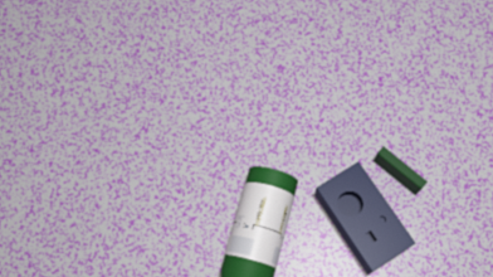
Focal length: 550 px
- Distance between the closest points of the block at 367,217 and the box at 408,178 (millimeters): 19 mm
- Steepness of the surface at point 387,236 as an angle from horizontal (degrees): 0°
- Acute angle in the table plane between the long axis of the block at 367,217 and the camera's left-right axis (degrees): 59°
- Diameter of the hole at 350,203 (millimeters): 22 mm
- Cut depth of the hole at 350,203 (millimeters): 15 mm
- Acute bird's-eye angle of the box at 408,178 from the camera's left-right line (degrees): 43°
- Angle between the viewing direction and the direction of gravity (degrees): 19°
